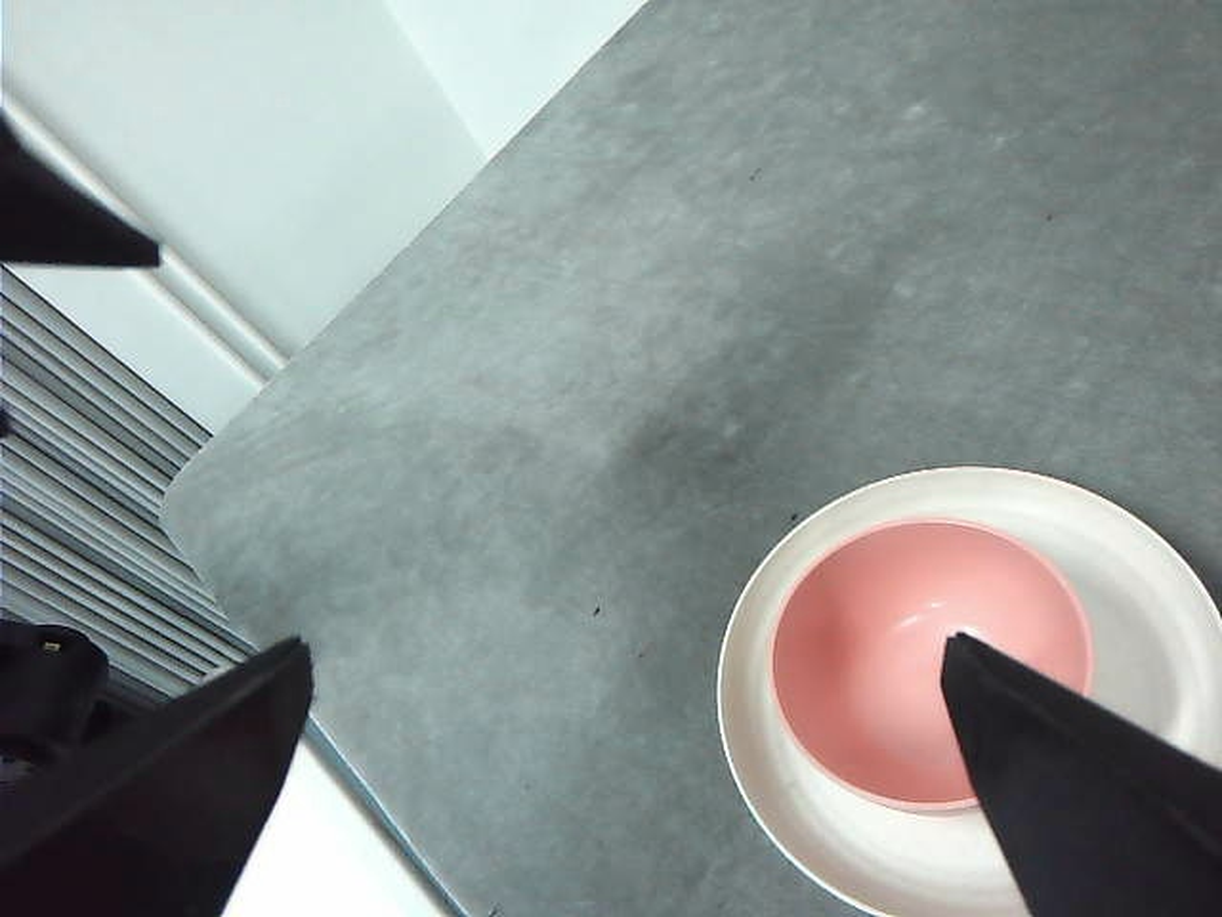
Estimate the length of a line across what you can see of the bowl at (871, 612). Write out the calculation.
True size ≈ 12.1 cm
Edge pixels: (814, 763), (1027, 547)
Apparent size = √((1027 − 814)² + (763 − 547)²) = 303 px
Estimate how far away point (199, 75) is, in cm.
122.7
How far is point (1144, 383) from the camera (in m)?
0.422
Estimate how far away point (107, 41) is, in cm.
114.8
